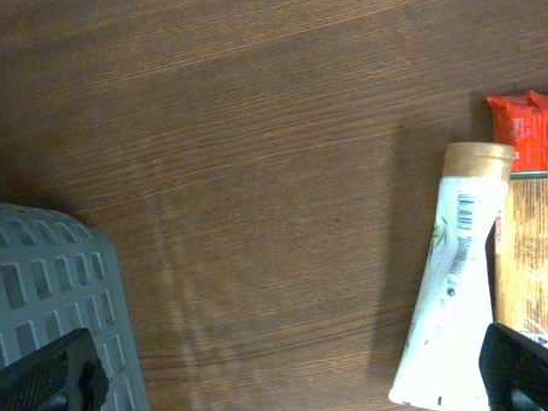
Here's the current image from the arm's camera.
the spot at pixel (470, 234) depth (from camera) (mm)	282
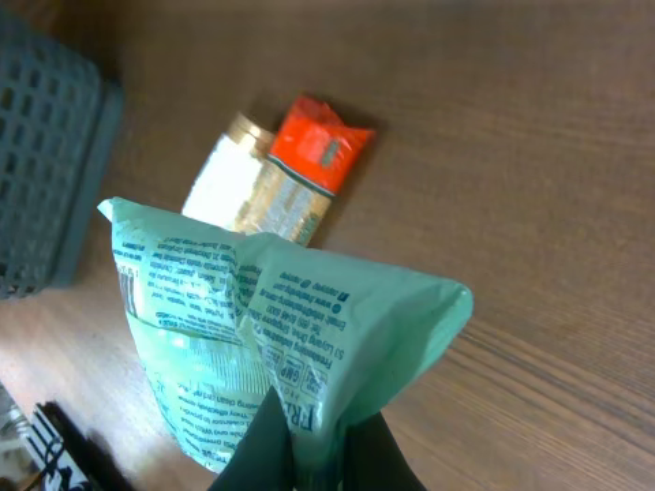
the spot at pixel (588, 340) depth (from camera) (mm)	284
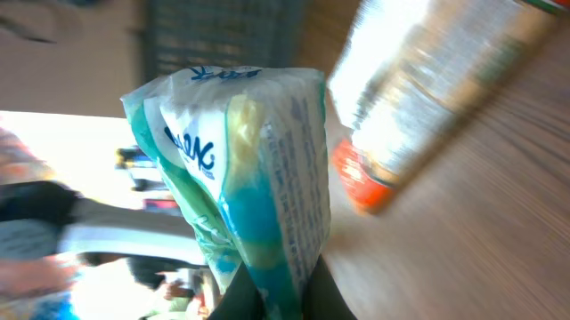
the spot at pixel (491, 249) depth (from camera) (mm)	217
